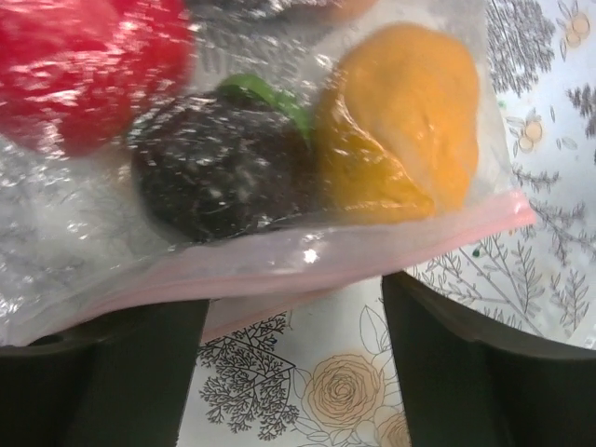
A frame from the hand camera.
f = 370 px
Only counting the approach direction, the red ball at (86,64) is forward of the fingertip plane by 3 centimeters.
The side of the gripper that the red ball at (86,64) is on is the left.
